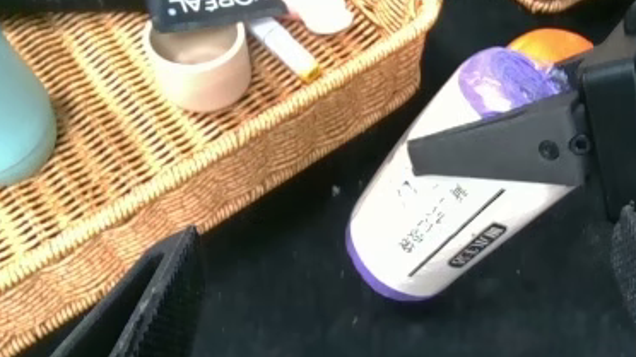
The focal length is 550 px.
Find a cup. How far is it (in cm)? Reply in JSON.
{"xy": [200, 64], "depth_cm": 29.4}
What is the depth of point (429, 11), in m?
0.293
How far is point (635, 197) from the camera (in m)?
0.169
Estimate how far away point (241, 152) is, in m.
0.276
